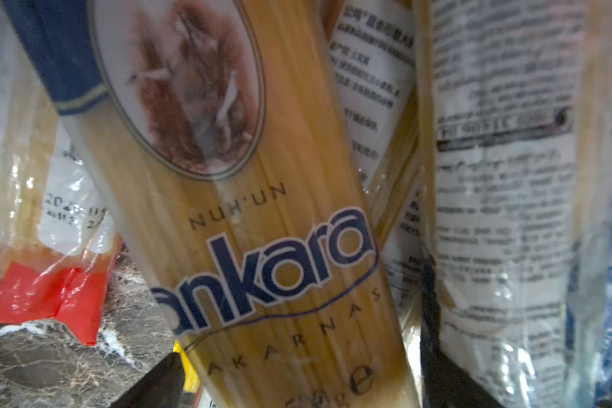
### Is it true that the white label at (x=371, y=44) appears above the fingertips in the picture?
Yes.

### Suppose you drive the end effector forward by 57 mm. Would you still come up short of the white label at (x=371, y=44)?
No.

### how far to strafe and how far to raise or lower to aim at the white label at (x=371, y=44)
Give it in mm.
Right: 23 mm; up: 99 mm.

